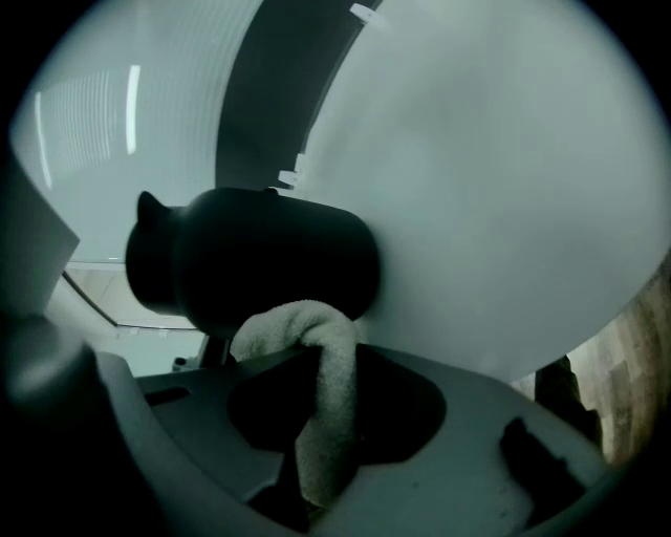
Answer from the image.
Estimate, in the real 3D scene, the distance from pixel (480, 297) to pixel (231, 146).
a. 81.2 cm
b. 57.0 cm
c. 40.0 cm
=> b
What distance is pixel (480, 297) from the camera at?
a. 7.3 cm
b. 4.3 cm
c. 12.3 cm
d. 20.8 cm
=> a
I'd like the distance from the camera to pixel (392, 360).
a. 6.7 cm
b. 12.4 cm
c. 3.6 cm
=> a
what is distance of pixel (324, 406) to the camera
a. 1.8 cm
b. 4.7 cm
c. 2.9 cm
d. 7.7 cm
=> d
camera to pixel (247, 156) distance pls
a. 17.5 cm
b. 36.1 cm
=> b
Calculate the distance from pixel (324, 406) to pixel (247, 156).
a. 55.2 cm
b. 25.9 cm
=> a
Could you estimate how far pixel (285, 135) is from the camera?
a. 50.4 cm
b. 35.3 cm
=> b
